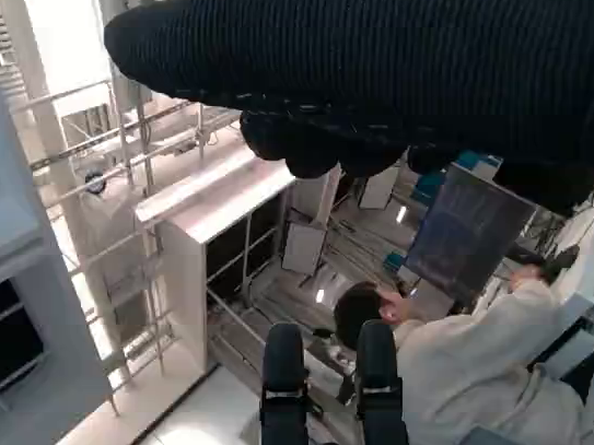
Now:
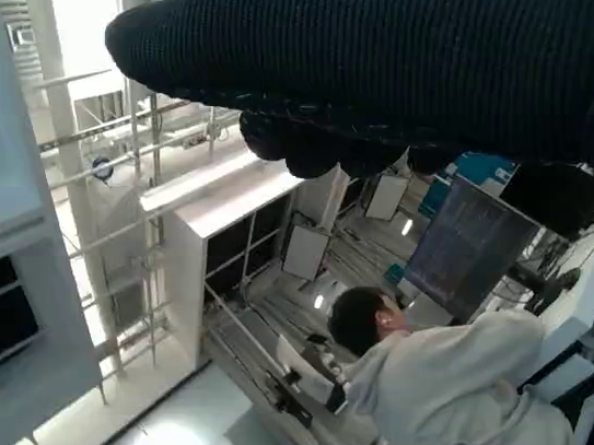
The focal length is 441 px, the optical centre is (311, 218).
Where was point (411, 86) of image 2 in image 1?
on the gripper
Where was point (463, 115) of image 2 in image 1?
on the gripper
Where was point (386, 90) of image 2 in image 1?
on the gripper
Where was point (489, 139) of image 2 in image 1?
on the gripper
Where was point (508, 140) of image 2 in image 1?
on the gripper
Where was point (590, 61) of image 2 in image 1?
on the gripper
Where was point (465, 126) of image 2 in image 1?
on the gripper
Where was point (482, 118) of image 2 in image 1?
on the gripper
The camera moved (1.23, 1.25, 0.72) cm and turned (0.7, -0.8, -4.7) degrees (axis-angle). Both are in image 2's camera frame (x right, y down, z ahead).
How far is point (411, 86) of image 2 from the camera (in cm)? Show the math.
In image 1: it moves with the camera, so can't triangulate
Depth ~ 6.5 cm
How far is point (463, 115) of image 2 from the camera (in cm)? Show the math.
In image 1: it moves with the camera, so can't triangulate
Depth ~ 6.3 cm
